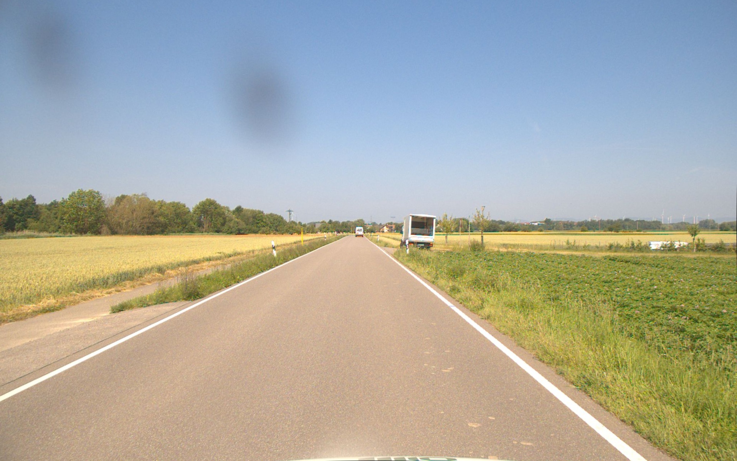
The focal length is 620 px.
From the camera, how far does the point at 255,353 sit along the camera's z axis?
7.74 metres

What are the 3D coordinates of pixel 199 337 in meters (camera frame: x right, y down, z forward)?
(-2.60, 1.56, 9.18)

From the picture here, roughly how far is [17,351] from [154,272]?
61.3ft

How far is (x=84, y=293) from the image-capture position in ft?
63.6

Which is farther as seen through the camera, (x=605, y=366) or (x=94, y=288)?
(x=94, y=288)

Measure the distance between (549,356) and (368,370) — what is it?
2.28m

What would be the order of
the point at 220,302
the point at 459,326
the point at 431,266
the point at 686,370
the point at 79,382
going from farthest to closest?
the point at 431,266, the point at 220,302, the point at 459,326, the point at 79,382, the point at 686,370

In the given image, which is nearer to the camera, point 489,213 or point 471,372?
point 471,372

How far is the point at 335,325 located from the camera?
977 centimetres

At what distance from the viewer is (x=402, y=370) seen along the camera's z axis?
673 cm

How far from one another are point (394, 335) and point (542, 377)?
2.88 meters

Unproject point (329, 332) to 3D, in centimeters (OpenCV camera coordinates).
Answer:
(-66, 148, 909)

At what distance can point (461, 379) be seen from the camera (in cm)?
636

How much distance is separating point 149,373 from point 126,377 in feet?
0.98

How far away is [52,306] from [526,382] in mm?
13712

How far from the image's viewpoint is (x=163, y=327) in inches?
401

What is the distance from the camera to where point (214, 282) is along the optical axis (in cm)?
1691

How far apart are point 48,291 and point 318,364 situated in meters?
14.6

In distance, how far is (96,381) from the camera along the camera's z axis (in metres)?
6.60

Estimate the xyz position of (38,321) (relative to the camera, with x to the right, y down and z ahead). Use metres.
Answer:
(-7.33, 1.97, 13.53)

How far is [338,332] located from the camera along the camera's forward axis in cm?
913

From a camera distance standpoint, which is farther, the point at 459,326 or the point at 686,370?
the point at 459,326

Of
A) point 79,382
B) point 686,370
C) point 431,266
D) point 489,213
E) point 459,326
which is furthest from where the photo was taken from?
point 489,213
